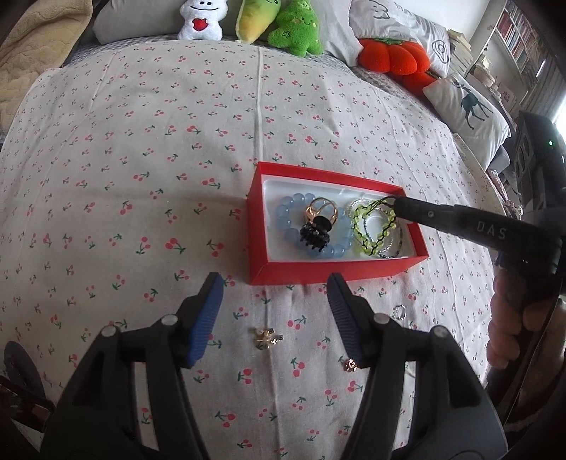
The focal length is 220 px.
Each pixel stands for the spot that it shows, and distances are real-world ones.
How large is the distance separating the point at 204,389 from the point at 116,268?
123 millimetres

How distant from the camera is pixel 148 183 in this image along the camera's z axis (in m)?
0.194

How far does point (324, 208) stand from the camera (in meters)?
0.193

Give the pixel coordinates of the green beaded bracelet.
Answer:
[375,226]

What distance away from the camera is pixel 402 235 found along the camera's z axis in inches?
8.38

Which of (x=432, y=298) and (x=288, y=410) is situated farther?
(x=432, y=298)

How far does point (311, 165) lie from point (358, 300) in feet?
0.691

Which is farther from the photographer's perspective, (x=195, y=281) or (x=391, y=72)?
(x=391, y=72)

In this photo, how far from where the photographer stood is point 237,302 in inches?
6.67

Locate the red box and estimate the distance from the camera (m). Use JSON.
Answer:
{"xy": [318, 274], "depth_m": 0.174}

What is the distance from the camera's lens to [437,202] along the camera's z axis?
327mm

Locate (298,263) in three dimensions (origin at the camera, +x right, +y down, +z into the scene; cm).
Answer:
(1.6, 2.7, 14.3)

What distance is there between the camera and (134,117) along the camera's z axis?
22.7 cm

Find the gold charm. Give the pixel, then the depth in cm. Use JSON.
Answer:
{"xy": [268, 338], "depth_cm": 16.3}

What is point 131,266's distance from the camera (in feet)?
0.503

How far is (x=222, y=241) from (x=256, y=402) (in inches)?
5.64

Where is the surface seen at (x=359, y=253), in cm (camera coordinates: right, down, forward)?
(7.8, 2.8, 18.7)

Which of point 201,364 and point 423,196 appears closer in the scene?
point 201,364

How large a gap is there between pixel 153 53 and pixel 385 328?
477 mm

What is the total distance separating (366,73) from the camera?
1.970 ft
